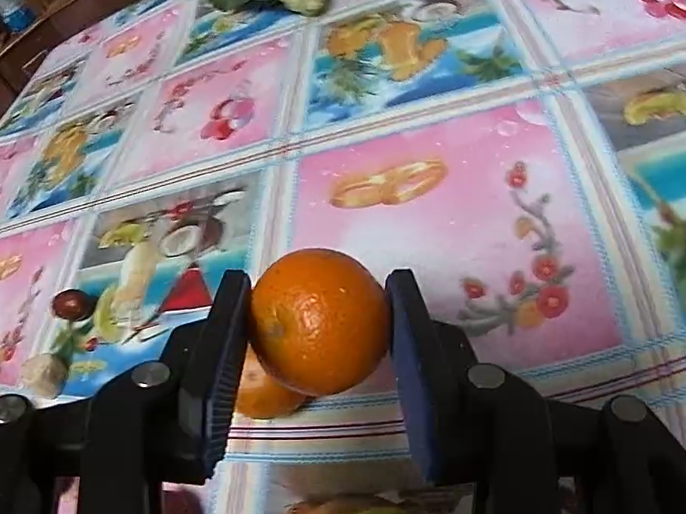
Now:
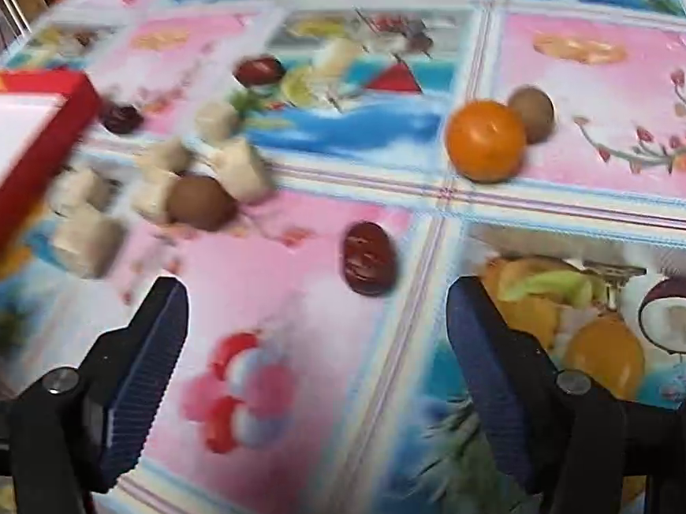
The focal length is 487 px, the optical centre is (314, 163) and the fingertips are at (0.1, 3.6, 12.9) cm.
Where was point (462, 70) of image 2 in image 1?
[253, 260]
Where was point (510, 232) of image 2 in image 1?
[313, 470]
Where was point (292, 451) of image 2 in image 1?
out of view
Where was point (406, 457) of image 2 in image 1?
out of view
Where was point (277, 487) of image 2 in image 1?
out of view
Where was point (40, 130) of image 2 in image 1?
out of view
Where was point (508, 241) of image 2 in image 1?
[311, 482]
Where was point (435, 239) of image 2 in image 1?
[238, 488]
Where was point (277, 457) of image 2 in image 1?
out of view
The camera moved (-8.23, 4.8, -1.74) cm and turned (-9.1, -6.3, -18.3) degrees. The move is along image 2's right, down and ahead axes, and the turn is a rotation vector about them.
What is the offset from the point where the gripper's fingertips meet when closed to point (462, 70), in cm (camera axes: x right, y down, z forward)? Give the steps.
Same point in image 1: (253, 260)
Lens distortion: small
Corrected for the turn = (253, 260) rotated by (9.1, 6.3, 18.3) degrees = (292, 167)
Disparity in x = 292 - 462 = -170 px
Pixels from centre = 292 - 314 = -22 px
Depth = (focal length * move right - pixels from centre * move ahead) / disparity = (487 * (-8.23) - (-22) * (-1.74)) / (-170) = (-4008.01 - 38.28) / (-170) = -4046.29 / (-170) = 23.8 cm
Right of the camera ≈ 7.6 cm
Down from the camera ≈ -4.8 cm
From the fingertips = (right, down, depth) - fingertips = (7.6, -4.8, 23.8) - (0.1, 3.6, 12.9) = (7.5, -8.4, 10.9) cm
Between the fingers? no
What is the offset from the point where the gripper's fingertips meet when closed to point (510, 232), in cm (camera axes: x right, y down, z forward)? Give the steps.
Same point in image 1: (313, 470)
Lens distortion: too large to triangulate
Depth by eye ≈ 16.2 cm
Right of the camera ≈ 7.0 cm
Down from the camera ≈ 2.4 cm
From the fingertips = (right, down, depth) - fingertips = (7.0, 2.4, 16.2) - (0.1, 3.6, 12.9) = (6.9, -1.2, 3.3) cm
Between the fingers? no
